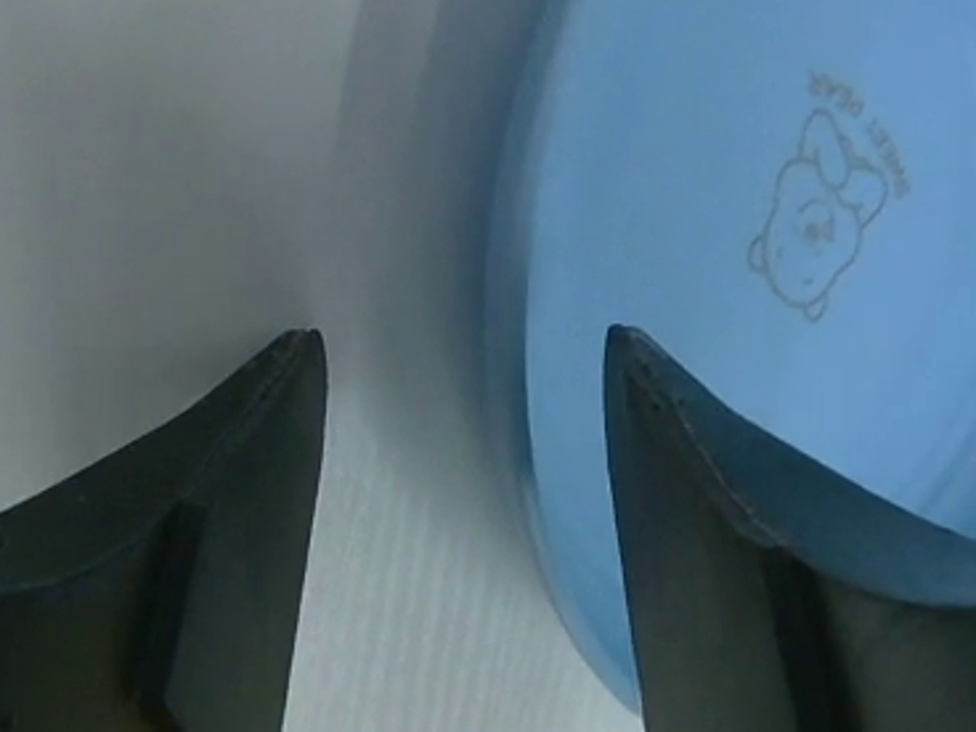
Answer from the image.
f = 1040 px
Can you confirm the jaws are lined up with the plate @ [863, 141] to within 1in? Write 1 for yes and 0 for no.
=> 0
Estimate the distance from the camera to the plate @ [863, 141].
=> 8.2in
